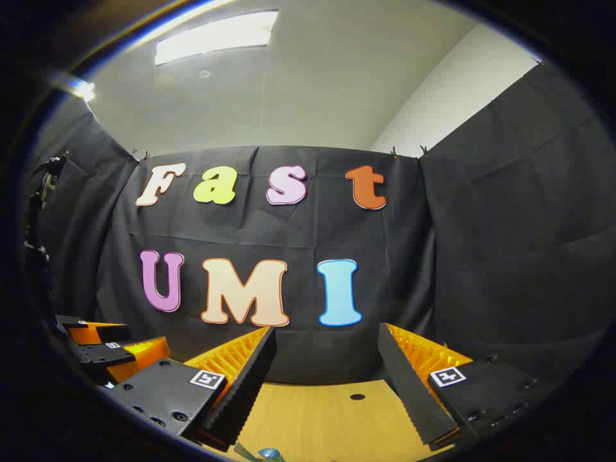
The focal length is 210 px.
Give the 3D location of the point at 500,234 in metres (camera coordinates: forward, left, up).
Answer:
(0.509, -0.711, -0.008)

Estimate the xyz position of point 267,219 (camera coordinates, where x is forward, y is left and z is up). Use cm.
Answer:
(91.7, 18.2, 6.1)

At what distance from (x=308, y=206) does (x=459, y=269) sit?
2.519ft

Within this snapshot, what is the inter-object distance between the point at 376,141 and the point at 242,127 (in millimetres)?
1845

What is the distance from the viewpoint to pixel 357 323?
745 mm

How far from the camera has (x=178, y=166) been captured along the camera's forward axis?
103.1 cm

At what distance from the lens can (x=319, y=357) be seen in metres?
0.68

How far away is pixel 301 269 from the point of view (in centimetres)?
83.3

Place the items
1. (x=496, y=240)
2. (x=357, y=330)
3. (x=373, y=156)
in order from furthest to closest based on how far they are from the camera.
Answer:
(x=373, y=156) > (x=357, y=330) > (x=496, y=240)

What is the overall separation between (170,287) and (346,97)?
98.52 inches

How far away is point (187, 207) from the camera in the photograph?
0.91m

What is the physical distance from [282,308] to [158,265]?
64.1 centimetres

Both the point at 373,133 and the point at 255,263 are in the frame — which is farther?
the point at 373,133

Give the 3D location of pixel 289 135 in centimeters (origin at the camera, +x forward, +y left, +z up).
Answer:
(254.7, 29.0, 149.9)

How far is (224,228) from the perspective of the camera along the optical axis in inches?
34.84

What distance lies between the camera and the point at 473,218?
2.167ft

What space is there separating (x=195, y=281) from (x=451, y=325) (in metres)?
1.14

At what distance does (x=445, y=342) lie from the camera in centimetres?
64.1

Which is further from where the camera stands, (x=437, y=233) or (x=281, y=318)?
(x=437, y=233)

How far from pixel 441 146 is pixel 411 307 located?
39.30 inches

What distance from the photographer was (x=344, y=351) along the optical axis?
69.4 centimetres

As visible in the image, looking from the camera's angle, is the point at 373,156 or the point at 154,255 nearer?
the point at 154,255

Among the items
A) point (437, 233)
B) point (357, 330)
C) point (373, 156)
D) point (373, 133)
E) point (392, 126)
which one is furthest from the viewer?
point (373, 133)
